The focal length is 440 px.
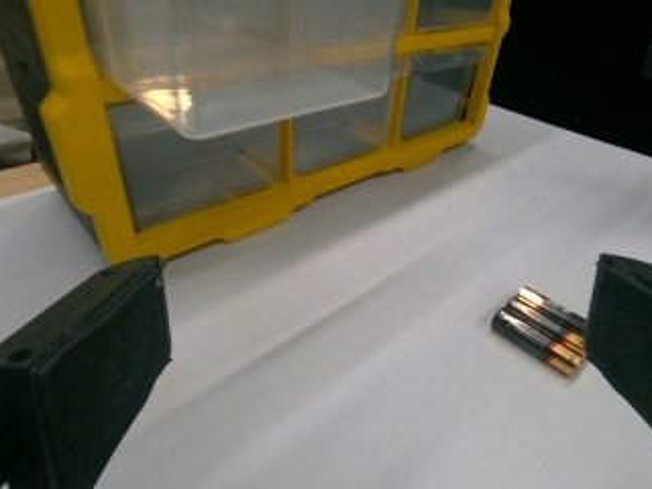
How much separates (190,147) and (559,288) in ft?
0.845

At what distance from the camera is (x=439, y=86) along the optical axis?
419mm

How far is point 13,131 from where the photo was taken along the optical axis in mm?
1473

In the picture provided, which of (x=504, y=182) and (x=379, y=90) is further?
(x=504, y=182)

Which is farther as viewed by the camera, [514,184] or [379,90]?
[514,184]

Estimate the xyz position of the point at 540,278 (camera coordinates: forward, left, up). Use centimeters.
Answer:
(30.1, -14.8, -2.3)

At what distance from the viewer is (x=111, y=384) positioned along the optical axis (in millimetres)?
71

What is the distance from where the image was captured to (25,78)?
9.96 inches

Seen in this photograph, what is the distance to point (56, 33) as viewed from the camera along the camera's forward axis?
18.8 centimetres

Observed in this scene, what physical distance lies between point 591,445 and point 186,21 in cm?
24.7

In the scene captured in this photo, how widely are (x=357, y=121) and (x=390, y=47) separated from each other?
0.505 ft

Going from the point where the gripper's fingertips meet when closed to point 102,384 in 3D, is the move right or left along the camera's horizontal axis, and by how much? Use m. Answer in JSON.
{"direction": "left", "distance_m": 0.046}

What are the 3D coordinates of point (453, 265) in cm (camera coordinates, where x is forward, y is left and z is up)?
(30.6, -8.9, -1.5)

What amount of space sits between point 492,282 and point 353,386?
0.428ft

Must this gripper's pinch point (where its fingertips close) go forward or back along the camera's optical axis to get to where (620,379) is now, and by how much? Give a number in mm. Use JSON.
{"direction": "back", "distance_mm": 31}

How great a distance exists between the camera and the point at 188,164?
0.278 m

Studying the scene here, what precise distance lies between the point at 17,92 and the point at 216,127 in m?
0.215

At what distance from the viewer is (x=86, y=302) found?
70 mm

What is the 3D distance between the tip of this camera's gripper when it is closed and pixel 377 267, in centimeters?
18.8

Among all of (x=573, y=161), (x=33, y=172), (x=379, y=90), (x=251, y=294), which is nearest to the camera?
(x=379, y=90)

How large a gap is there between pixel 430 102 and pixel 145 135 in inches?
10.91

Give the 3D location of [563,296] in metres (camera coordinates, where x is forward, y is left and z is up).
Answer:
(0.286, -0.155, -0.034)

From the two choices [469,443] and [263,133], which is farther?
[263,133]

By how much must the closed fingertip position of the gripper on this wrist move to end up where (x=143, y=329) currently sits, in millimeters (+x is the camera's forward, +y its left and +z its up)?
(-32, 45, -9)

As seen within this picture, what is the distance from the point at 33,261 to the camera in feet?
0.923

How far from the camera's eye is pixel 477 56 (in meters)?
0.413

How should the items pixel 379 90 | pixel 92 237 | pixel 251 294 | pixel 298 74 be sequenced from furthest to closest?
pixel 92 237, pixel 251 294, pixel 379 90, pixel 298 74
